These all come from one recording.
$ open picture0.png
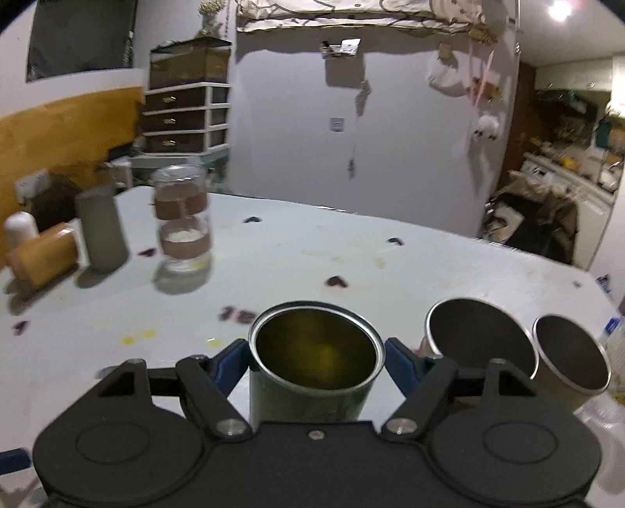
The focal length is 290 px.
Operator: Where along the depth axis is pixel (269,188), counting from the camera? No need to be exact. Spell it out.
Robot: One thousand two hundred twenty-seven millimetres.
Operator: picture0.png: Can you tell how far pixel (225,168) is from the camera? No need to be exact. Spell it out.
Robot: One thousand one hundred eighty-five millimetres.
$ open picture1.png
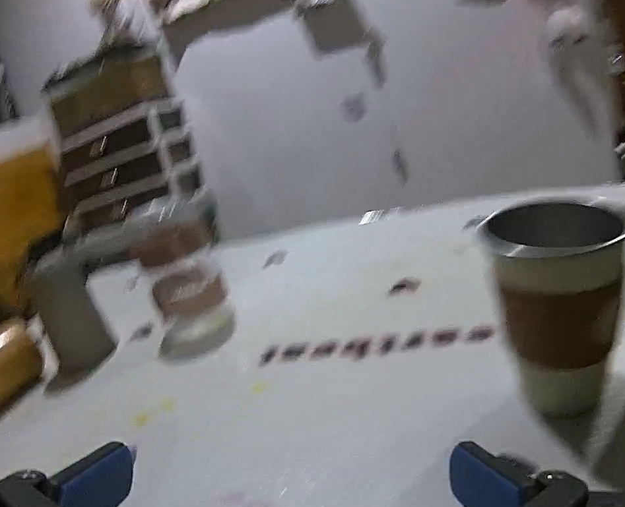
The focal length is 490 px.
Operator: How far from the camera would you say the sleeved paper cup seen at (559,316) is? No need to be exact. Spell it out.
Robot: Two hundred eight millimetres.
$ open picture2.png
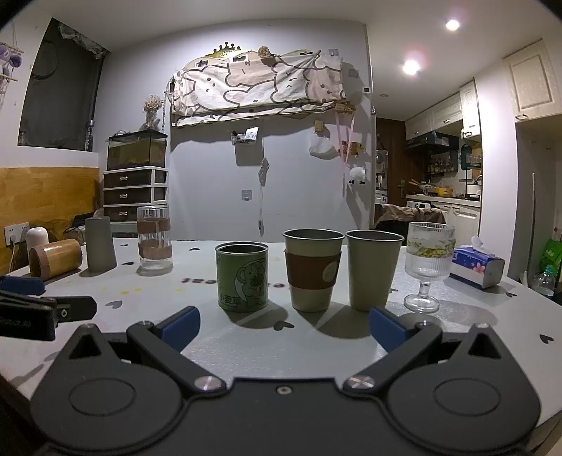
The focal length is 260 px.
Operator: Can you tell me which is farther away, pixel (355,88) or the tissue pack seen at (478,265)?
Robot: Pixel (355,88).
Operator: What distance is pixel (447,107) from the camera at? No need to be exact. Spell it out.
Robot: Two thousand two millimetres.
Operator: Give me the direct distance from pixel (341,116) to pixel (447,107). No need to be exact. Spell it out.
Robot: One thousand six hundred ninety-five millimetres.
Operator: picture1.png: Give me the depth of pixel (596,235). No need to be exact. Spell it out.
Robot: Two hundred thirty-four millimetres.
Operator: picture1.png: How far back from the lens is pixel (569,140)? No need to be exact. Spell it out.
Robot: One thousand ninety-four millimetres.
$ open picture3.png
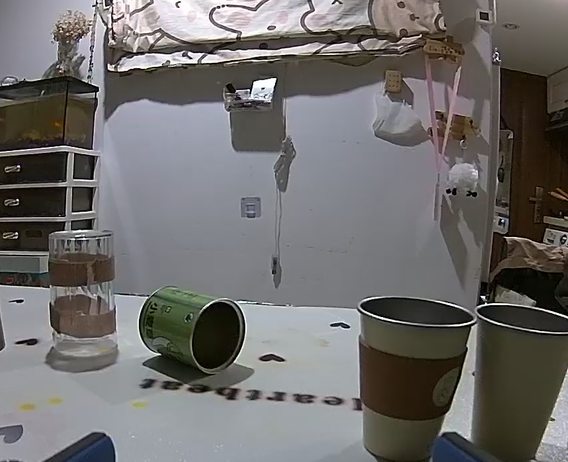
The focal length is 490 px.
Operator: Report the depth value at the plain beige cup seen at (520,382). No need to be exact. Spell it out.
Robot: Two hundred ninety millimetres.
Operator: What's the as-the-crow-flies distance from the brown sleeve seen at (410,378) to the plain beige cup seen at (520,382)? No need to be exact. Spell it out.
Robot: Seventy-nine millimetres.
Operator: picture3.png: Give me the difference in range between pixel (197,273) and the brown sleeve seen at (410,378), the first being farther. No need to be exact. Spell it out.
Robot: One thousand ninety-five millimetres.
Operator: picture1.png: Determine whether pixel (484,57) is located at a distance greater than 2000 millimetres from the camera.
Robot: No.
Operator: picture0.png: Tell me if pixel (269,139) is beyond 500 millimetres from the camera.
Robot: Yes.
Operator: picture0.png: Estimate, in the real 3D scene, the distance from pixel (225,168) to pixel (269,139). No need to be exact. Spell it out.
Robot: Two hundred thirty-nine millimetres.
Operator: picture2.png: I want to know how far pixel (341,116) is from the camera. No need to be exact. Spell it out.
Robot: One thousand two hundred twenty-three millimetres.
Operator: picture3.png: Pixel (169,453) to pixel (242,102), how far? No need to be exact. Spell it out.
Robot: One thousand one hundred thirty millimetres.
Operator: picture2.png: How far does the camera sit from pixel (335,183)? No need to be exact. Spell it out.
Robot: One thousand three hundred twelve millimetres.
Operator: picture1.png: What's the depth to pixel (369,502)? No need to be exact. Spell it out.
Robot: Two hundred twenty-one millimetres.
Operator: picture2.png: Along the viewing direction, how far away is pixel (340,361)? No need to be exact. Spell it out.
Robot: Two hundred thirty-five millimetres.
